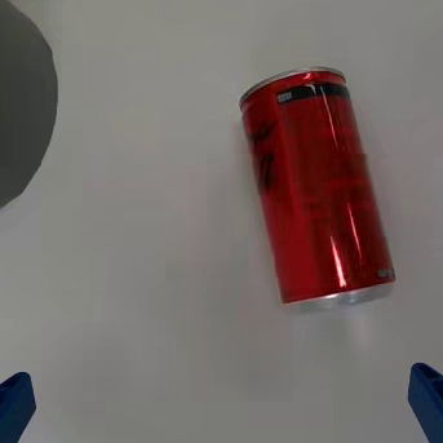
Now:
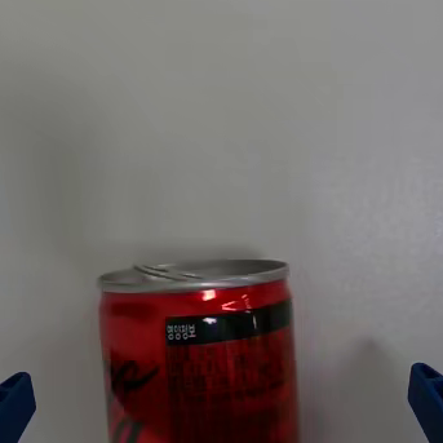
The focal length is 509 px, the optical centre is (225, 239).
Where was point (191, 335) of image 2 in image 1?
[289, 97]
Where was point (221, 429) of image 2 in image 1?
[313, 145]
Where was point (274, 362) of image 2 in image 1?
[338, 111]
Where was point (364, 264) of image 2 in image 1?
[398, 81]
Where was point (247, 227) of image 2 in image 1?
hidden
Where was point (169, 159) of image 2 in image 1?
[270, 54]
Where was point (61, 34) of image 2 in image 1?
[199, 4]
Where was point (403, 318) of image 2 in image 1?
[430, 107]
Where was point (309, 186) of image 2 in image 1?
[355, 45]
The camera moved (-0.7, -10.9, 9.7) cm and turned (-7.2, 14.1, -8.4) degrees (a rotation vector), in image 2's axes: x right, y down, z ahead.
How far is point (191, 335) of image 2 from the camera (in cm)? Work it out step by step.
Same point in image 1: (289, 97)
Lens distortion: small
Without the rotation = (289, 97) rotated by (7.2, -14.1, 8.4) degrees = (189, 28)
Disparity in y = 28 - 335 = -307 px
Pixels from centre = 28 - 239 = -211 px
Depth = (focal length · move down - pixels from centre · move ahead) / disparity = (509 · (-10.9) - (-211) · 9.7) / (-307) = (-5548.1 - (-2046.7)) / (-307) = -3501.4 / (-307) = 11.4 cm
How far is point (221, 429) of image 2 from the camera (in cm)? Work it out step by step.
Same point in image 1: (313, 145)
Lens distortion: small
Without the rotation = (313, 145) rotated by (7.2, -14.1, 8.4) degrees = (206, 84)
Disparity in y = 84 - 429 = -345 px
Pixels from centre = 84 - 239 = -155 px
Depth = (focal length · move down - pixels from centre · move ahead) / disparity = (509 · (-10.9) - (-155) · 9.7) / (-345) = (-5548.1 - (-1503.5)) / (-345) = -4044.6 / (-345) = 11.7 cm
